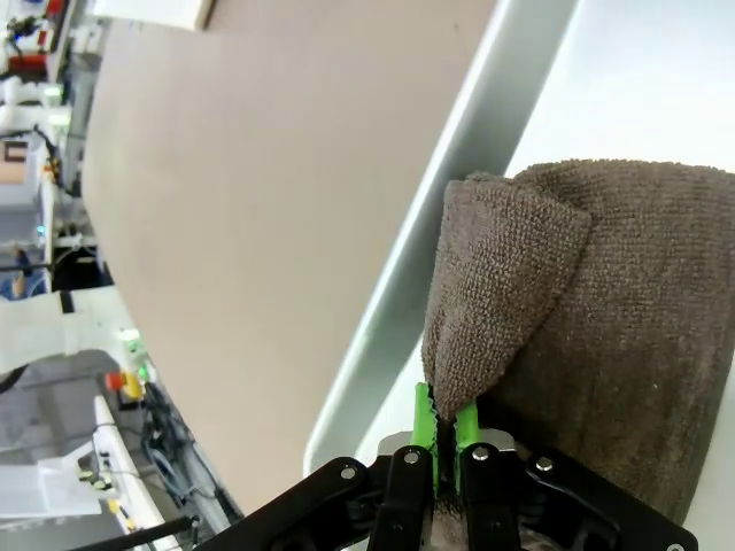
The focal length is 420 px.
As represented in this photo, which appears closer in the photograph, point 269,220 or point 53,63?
point 269,220

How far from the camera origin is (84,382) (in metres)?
2.970

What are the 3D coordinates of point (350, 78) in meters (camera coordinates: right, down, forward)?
(-0.005, -0.103, 0.190)

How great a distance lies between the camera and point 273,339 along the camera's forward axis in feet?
0.817

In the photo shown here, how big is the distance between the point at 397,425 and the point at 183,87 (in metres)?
0.324

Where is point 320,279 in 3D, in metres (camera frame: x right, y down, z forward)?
(-0.021, -0.004, 0.216)

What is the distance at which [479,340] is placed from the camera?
0.117 metres

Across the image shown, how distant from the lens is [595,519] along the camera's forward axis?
2.74 inches

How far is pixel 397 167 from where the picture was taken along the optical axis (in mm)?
176

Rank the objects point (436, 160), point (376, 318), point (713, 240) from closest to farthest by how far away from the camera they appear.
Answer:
point (713, 240), point (436, 160), point (376, 318)

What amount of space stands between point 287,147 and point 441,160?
4.69 inches

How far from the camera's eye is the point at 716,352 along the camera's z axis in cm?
8.8

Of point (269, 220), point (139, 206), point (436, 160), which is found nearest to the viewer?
point (436, 160)

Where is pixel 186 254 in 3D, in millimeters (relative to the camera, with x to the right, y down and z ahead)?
(-143, -28, 324)

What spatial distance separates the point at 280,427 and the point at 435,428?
16.4 centimetres

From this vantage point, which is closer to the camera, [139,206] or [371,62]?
[371,62]

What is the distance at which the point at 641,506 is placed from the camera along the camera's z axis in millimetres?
66

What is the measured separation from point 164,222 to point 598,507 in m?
0.380

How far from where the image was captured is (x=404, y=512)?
8.0cm

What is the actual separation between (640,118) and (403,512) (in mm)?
135

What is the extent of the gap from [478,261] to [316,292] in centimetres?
11.8

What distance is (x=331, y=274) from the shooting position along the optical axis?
210 mm

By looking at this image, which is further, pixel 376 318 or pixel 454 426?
pixel 376 318
